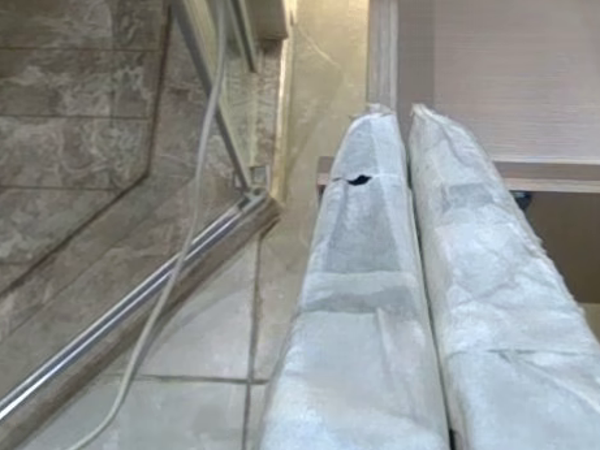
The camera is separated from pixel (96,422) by 80.3 cm.
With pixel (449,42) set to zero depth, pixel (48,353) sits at 17.1 cm.
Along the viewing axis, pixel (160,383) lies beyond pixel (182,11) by 33.1 cm.
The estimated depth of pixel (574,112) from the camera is 61.0 cm.
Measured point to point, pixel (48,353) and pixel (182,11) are 43.5 cm apart.
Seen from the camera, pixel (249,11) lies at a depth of 80.7 cm.
